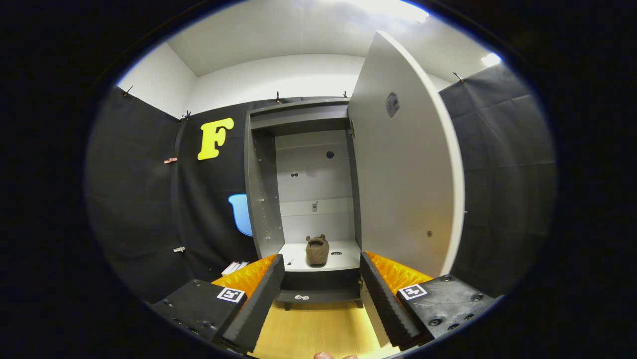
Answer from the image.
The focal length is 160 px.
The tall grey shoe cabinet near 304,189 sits 30.6 inches from the camera.
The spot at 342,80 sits 42.4 inches from the camera.
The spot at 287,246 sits 28.0 inches from the camera.
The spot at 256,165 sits 22.0 inches from the camera.
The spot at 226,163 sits 35.0 inches from the camera.
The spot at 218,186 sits 33.7 inches from the camera.
